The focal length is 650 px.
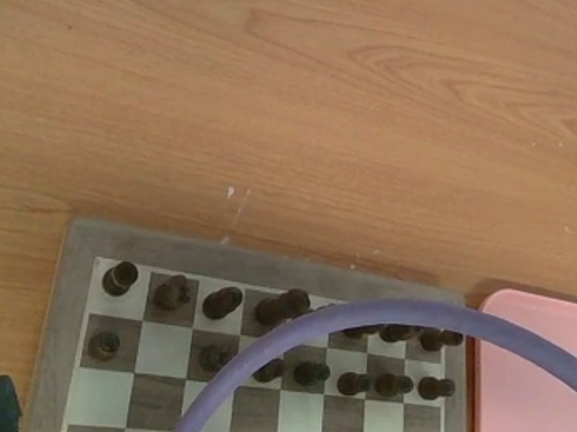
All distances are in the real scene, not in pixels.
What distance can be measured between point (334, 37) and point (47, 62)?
226 millimetres

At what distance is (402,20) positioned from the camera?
0.566 metres

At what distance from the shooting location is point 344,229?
0.489 meters

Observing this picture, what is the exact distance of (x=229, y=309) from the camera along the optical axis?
0.388m

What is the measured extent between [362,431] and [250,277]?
124 mm

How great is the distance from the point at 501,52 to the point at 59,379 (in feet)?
1.568

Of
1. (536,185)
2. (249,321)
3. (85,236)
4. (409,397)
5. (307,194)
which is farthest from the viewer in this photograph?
(536,185)

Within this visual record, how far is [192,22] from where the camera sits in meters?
0.479

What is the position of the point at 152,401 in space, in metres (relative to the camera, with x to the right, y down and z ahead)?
(-0.077, 0.105, 0.380)

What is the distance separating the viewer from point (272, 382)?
412mm

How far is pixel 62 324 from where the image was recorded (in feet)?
1.219

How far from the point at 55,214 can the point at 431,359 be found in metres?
0.271

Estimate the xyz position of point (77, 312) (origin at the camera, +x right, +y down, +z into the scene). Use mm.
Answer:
(-119, 54, 376)

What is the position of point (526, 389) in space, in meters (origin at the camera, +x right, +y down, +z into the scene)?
(0.189, 0.138, 0.516)

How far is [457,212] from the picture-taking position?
0.538 meters

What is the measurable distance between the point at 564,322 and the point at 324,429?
25.5cm

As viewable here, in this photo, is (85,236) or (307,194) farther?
(307,194)

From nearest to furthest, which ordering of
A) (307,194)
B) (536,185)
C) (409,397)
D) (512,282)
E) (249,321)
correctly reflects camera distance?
1. (249,321)
2. (409,397)
3. (307,194)
4. (512,282)
5. (536,185)

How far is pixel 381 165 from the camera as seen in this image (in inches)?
20.36

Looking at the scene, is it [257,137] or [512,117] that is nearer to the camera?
[257,137]

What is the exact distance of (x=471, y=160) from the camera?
1.831 ft

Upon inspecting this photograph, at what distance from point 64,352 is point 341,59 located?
307 mm
